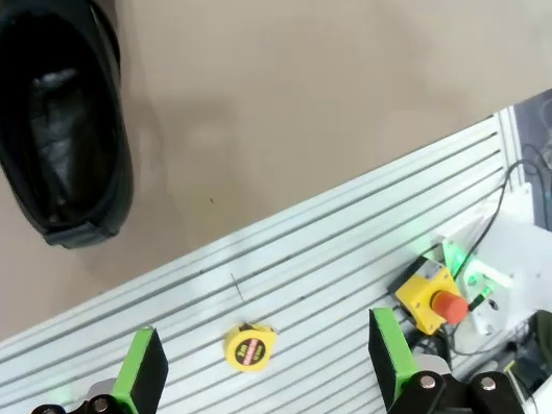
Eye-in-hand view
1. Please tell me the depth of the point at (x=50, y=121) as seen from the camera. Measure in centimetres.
16.5 centimetres
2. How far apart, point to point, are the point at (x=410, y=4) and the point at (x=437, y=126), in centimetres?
11.8 centimetres
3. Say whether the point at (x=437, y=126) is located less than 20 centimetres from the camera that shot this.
nope
